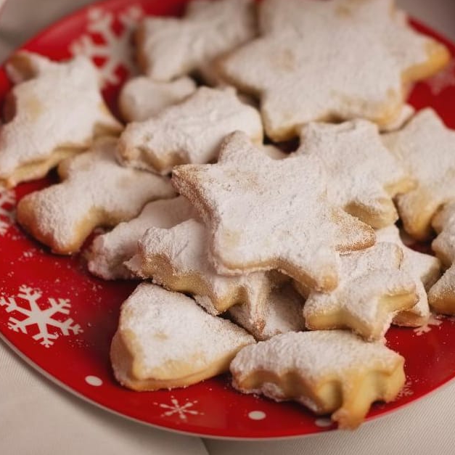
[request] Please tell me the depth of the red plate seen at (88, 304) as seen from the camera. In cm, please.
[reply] ~58.2 centimeters
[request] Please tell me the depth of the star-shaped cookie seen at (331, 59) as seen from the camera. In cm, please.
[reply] ~64.9 centimeters
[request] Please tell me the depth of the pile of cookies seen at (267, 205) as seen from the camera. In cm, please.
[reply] ~56.6 centimeters
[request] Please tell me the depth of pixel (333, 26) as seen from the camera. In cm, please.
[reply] ~66.2 centimeters
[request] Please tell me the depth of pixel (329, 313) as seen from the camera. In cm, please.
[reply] ~55.2 centimeters
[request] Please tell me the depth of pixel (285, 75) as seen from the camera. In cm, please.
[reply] ~64.3 centimeters
